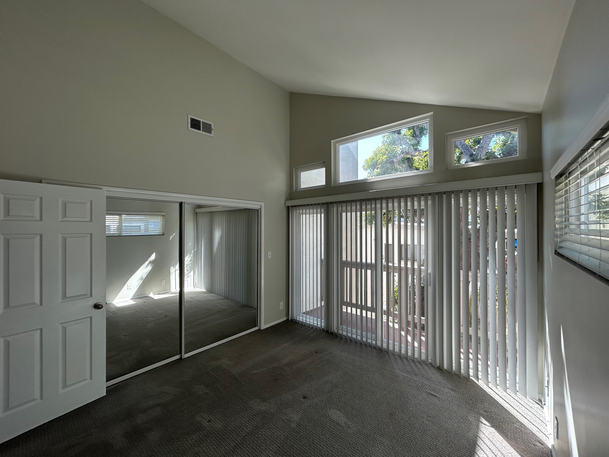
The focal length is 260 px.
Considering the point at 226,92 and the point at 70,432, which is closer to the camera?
the point at 70,432

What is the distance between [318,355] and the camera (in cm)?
331

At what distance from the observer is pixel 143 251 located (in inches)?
116

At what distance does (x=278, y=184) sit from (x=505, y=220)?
3193mm

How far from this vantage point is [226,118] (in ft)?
12.3

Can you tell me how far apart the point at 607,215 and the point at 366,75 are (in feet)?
8.45

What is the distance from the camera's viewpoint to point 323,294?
4.07 meters

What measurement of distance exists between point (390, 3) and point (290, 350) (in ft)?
11.9

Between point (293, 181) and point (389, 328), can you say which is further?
point (293, 181)

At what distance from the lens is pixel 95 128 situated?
2.55 m

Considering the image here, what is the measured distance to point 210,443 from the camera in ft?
6.47

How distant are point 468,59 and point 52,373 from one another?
423 centimetres

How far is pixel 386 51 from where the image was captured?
224 cm

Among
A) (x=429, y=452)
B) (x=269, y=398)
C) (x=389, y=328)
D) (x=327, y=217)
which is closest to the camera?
(x=429, y=452)

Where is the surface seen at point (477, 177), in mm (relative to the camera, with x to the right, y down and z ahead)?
(1866, -553, 2775)

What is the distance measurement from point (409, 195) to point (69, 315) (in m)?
3.69

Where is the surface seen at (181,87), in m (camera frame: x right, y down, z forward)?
(-1.54, -1.76, 3.22)

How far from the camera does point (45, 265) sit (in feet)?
7.16

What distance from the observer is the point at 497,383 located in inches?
102

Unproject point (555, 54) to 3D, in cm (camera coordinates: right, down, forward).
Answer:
(163, -113, 168)

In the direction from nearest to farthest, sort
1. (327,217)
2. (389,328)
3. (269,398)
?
(269,398), (389,328), (327,217)

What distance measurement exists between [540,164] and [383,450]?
284 cm

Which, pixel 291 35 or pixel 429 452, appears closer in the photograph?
pixel 429 452
